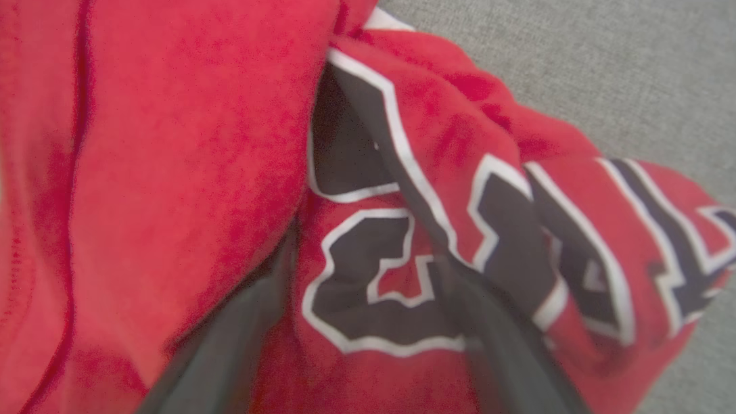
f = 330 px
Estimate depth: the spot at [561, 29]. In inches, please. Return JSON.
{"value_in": 4.4}
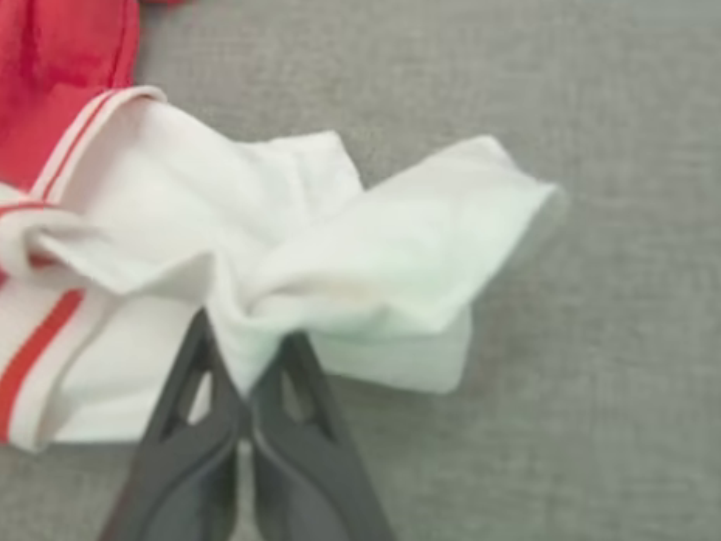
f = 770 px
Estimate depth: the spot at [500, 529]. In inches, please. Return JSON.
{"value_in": 5.6}
